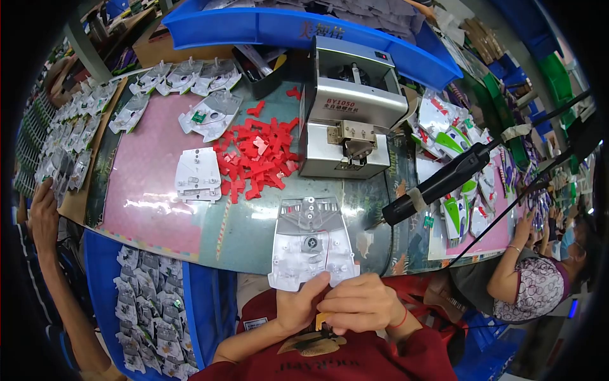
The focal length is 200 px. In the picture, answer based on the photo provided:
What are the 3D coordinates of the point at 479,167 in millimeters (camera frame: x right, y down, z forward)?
(239, -43, 199)

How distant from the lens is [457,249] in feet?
1.151

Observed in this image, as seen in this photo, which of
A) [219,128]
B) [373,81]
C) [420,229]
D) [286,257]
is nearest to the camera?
[286,257]

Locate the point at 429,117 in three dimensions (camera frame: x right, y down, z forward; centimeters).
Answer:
(24.5, -16.6, 32.5)

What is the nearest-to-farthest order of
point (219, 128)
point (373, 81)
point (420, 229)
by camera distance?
point (373, 81) → point (219, 128) → point (420, 229)

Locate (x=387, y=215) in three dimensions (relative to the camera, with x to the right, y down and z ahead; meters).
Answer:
(0.119, 0.027, 0.287)

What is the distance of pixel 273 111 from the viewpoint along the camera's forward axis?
0.327 m

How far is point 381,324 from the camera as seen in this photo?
15.4 cm

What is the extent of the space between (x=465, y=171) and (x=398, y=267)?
8.22 inches

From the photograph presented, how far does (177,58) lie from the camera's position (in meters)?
0.295

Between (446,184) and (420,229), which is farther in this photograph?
(420,229)

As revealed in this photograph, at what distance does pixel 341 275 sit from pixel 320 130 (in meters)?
0.187

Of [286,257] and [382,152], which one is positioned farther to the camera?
[382,152]

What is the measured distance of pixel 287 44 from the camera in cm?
24.1

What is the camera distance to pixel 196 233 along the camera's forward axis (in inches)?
10.62

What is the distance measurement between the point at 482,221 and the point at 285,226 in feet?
1.686

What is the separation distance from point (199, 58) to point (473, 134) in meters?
0.686

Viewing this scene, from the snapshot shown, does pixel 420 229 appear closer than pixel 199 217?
No

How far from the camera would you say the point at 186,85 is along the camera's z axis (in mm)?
290

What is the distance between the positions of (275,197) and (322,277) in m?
0.150

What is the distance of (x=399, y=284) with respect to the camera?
2.987ft

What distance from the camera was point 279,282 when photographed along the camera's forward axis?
205 mm

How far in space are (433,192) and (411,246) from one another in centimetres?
13.9
